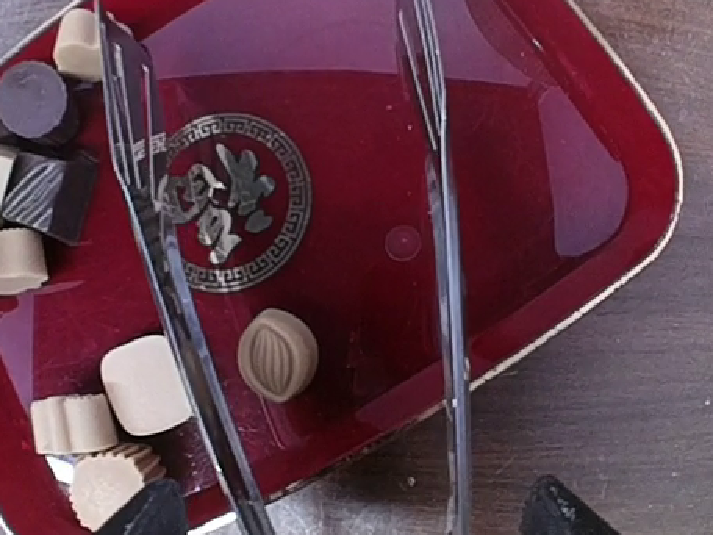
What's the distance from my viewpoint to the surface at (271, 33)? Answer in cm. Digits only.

16

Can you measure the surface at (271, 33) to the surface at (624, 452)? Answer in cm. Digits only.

17

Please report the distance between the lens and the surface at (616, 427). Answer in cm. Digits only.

14

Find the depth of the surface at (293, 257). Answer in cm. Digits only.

15

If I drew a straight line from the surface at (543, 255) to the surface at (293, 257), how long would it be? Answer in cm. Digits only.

7

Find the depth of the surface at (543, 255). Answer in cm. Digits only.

15

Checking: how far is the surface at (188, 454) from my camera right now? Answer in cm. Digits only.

15

